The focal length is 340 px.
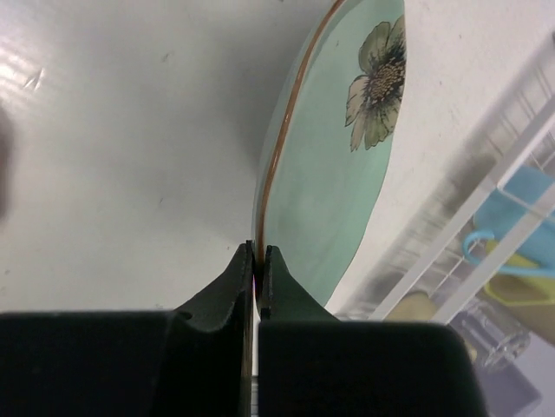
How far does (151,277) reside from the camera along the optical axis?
0.286 metres

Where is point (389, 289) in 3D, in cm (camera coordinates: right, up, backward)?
(15.7, -10.9, -46.9)

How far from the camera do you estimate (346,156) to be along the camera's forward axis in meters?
0.222

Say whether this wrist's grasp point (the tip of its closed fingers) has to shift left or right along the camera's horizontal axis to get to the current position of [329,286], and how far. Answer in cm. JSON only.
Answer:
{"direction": "right", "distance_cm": 4.5}

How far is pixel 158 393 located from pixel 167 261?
0.869 feet

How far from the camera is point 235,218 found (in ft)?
0.950

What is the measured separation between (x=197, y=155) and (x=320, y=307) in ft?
0.616

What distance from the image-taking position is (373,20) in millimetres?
185

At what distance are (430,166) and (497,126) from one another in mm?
94

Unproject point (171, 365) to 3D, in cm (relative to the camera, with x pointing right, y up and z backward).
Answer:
(-1.1, -1.7, -3.6)

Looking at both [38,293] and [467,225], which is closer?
[38,293]

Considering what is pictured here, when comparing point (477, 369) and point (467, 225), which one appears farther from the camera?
point (477, 369)

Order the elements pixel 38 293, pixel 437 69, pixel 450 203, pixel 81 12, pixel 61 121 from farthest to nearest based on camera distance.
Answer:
pixel 450 203 → pixel 437 69 → pixel 38 293 → pixel 61 121 → pixel 81 12

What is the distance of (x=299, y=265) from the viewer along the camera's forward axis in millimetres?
206

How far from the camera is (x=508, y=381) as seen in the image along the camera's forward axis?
1.378 feet

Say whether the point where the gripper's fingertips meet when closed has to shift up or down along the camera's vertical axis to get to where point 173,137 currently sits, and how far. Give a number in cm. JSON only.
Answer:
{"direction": "up", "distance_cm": 6.7}

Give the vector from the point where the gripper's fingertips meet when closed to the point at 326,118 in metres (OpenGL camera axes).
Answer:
(0.034, 0.069, -0.041)

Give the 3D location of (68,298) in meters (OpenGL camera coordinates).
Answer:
(-0.162, -0.069, -0.263)

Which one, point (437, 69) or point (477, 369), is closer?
point (437, 69)

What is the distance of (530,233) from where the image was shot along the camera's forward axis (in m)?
0.297

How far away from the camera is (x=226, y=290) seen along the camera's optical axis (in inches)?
3.62

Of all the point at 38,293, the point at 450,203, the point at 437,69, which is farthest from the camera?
the point at 450,203

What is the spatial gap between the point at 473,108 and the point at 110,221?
352 mm

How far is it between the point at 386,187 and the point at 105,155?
0.260 metres

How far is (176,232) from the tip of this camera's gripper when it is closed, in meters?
0.143

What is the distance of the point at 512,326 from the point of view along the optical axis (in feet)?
1.313

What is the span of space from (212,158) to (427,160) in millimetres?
230
